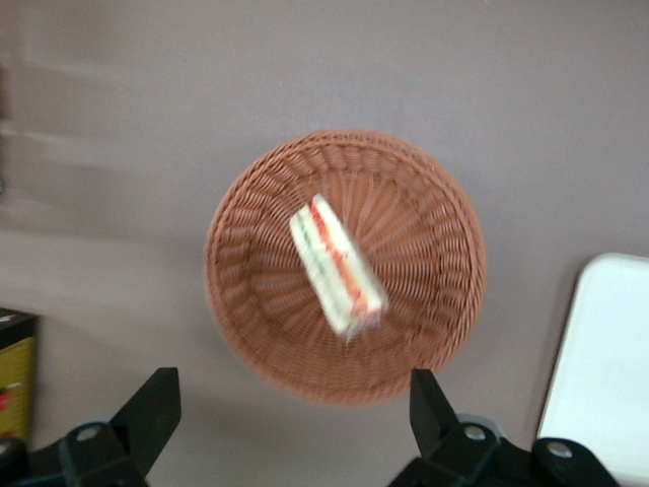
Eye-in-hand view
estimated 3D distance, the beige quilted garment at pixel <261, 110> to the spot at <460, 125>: not in frame
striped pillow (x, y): not found
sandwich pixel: <337, 266>
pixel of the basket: <255, 305>
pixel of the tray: <608, 366>
